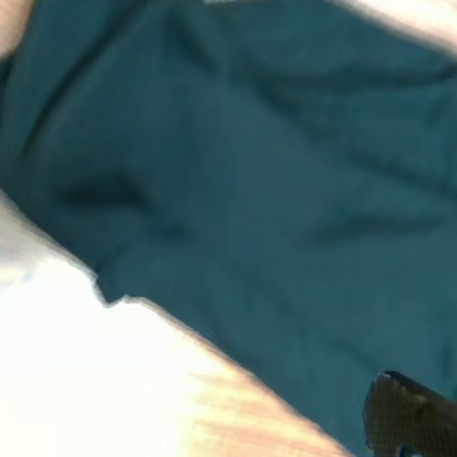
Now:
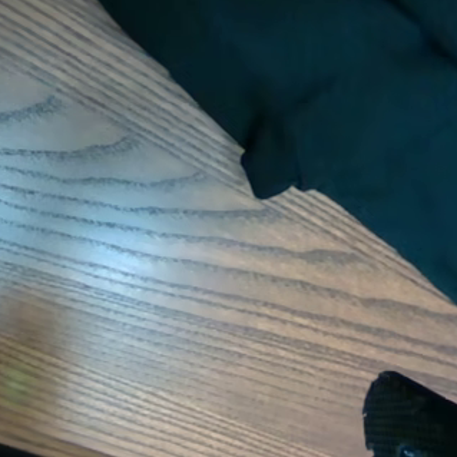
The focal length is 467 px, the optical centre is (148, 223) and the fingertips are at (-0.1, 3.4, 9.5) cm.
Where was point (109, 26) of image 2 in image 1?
[21, 216]
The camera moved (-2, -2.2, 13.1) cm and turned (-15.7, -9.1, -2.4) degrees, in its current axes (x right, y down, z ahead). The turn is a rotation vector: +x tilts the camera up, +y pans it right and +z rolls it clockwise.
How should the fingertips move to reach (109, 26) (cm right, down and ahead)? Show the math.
Match in image 1: (21, 216)
Lens distortion: small
Without the rotation = (21, 216) rotated by (15.7, 9.1, 2.4) degrees = (98, 82)
Disparity in y = 82 - 26 = 56 px
Pixels from centre = 82 - 223 = -141 px
Depth = (focal length * move down - pixels from centre * move ahead) / disparity = (467 * (-2.2) - (-141) * 13.1) / 56 = (-1027.4 - (-1847.1)) / 56 = 819.7 / 56 = 14.6 cm
Right of the camera = (x - centre x) * depth / focal length = (109 - 148) * 14.6 / 467 = -1.2 cm
Down from the camera = (y - centre y) * depth / focal length = (26 - 223) * 14.6 / 467 = -6.2 cm
From the fingertips = (right, down, depth) - fingertips = (-1.2, -6.2, 14.6) - (-0.1, 3.4, 9.5) = (-1.1, -9.6, 5.1) cm
Is that point where the fingertips would close? no
